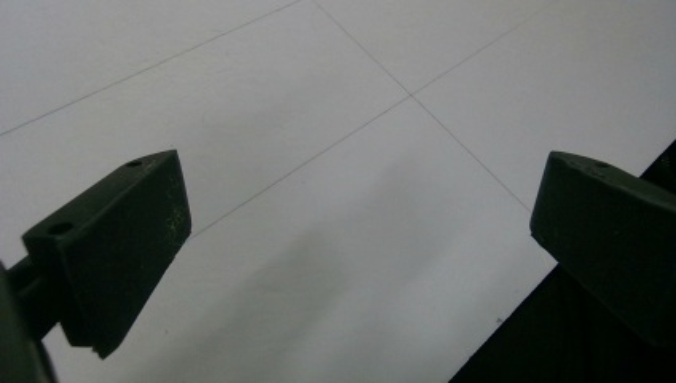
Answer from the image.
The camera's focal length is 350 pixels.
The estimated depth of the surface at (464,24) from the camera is 0.214 metres.
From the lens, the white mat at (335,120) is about 0.177 metres away.
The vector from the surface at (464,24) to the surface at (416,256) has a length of 0.153 metres.
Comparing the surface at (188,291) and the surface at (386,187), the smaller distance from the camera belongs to the surface at (188,291).
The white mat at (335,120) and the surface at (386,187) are 0.044 metres apart.
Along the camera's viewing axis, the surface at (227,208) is 0.153 metres out.
